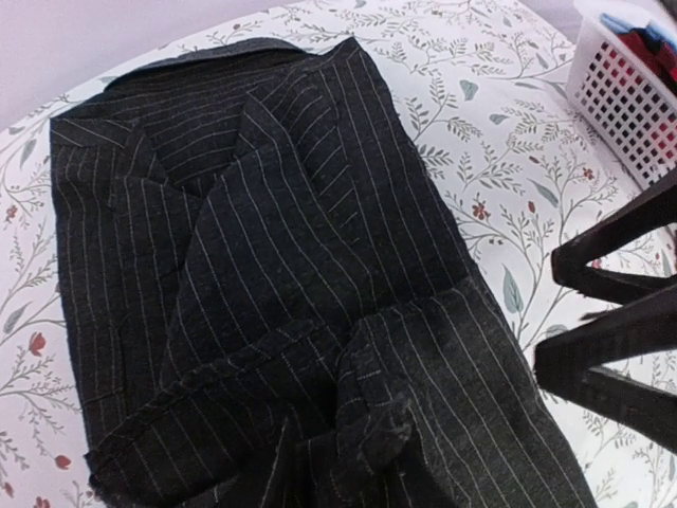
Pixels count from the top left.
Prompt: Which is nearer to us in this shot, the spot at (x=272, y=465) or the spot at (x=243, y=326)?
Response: That's the spot at (x=272, y=465).

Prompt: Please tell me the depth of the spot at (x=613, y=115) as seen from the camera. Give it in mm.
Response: The camera is 250 millimetres from the spot at (x=613, y=115).

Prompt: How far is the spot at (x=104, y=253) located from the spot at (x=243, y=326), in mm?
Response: Close to 105 millimetres.

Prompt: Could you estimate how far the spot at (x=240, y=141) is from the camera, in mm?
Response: Depth: 209 millimetres.

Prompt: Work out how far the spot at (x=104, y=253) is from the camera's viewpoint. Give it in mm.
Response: 186 millimetres or so.

